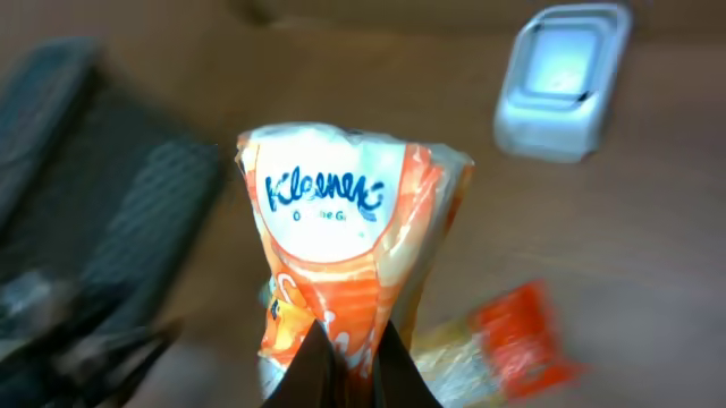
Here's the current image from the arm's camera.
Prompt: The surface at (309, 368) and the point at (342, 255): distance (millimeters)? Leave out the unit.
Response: 23

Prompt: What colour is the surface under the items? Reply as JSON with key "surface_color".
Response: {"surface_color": "brown"}

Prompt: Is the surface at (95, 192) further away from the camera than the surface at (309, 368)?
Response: Yes.

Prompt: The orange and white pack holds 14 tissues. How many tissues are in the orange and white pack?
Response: 14 tissues

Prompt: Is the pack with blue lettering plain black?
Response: No, it's orange and white.

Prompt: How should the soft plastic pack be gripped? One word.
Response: Gently

